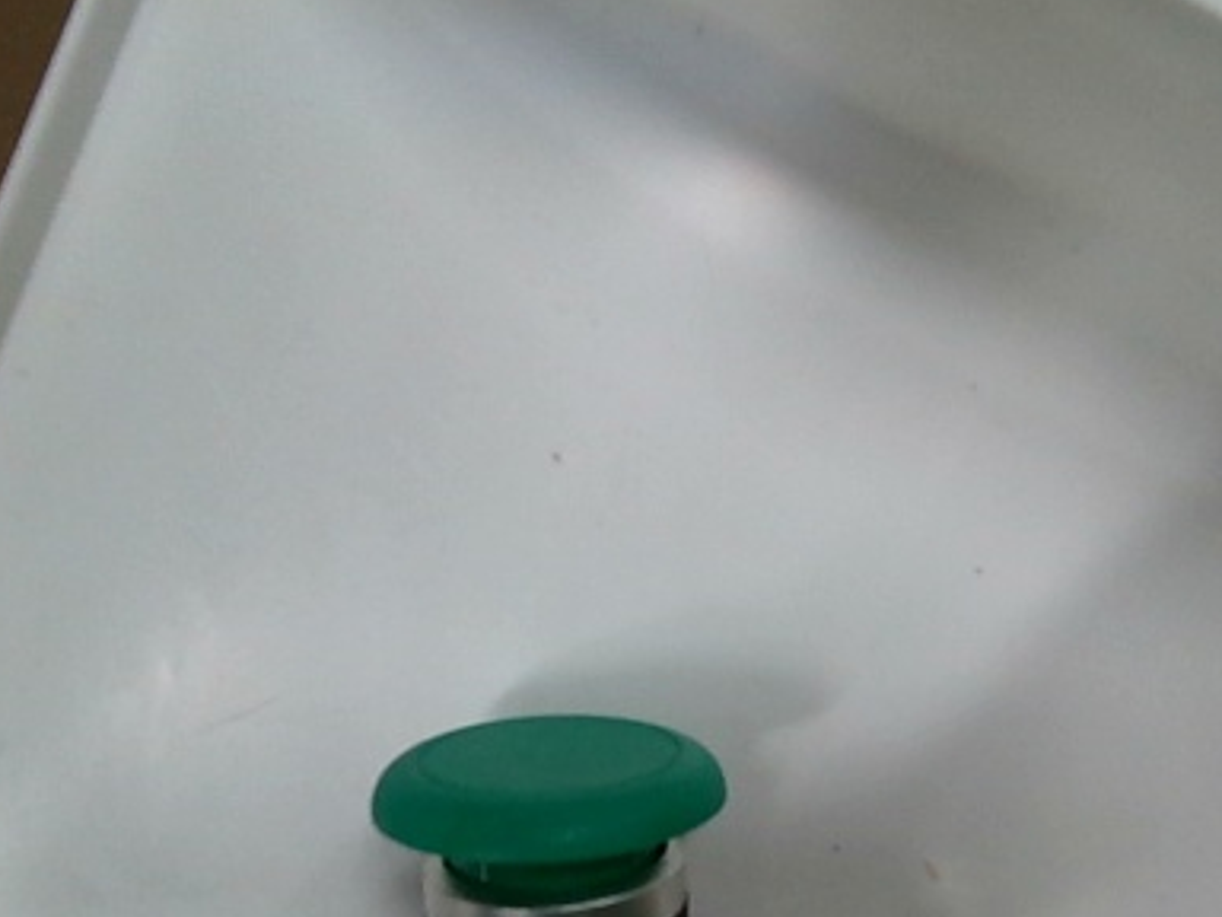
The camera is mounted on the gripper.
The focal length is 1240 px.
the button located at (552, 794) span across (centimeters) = 4
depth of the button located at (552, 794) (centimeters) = 14
